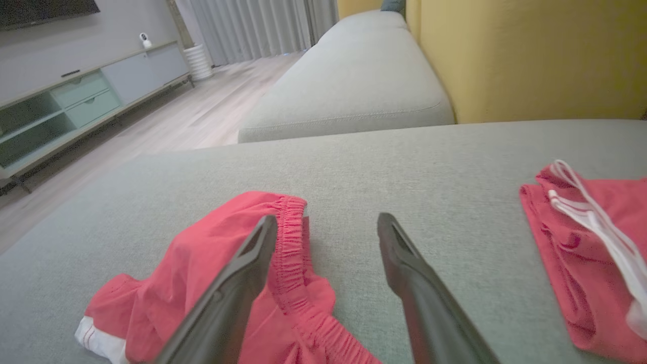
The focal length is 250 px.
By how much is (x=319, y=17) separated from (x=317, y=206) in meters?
3.77

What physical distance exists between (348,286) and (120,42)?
3.44m

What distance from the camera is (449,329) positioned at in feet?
0.20

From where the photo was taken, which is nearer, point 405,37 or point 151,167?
point 151,167

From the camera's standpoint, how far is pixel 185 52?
2867mm

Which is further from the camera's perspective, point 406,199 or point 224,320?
point 406,199

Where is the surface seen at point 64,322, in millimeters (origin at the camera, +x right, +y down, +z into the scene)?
(-269, 125, 244)

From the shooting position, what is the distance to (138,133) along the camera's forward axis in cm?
195.4

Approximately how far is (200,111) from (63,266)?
207.8 cm

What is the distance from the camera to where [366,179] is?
11.96 inches

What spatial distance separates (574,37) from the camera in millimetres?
361

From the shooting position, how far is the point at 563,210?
19.9 centimetres

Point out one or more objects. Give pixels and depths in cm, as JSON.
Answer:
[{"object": "cabinet", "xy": [76, 101], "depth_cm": 175.2}]

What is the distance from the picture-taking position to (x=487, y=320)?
0.554ft

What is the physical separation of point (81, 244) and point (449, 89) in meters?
0.79

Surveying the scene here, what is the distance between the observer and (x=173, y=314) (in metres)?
0.17

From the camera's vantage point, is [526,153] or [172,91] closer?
[526,153]

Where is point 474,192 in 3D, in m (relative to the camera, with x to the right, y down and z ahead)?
(0.156, -0.010, 0.254)
